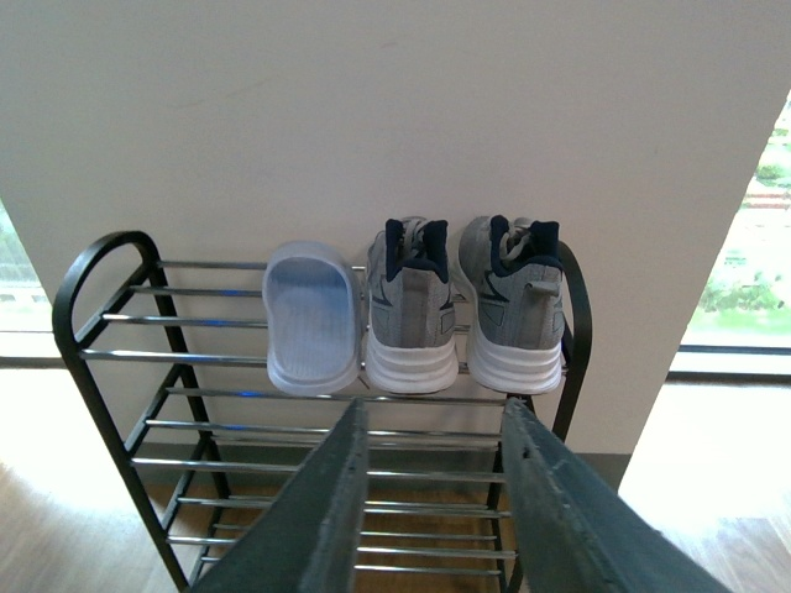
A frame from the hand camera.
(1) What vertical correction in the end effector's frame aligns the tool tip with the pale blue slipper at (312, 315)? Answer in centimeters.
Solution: 18.1 centimeters down
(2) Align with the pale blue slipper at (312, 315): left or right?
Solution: left
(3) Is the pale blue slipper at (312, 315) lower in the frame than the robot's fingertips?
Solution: no
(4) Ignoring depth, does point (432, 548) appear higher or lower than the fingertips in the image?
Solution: lower
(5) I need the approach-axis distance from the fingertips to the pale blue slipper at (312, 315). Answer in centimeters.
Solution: 33.1 centimeters
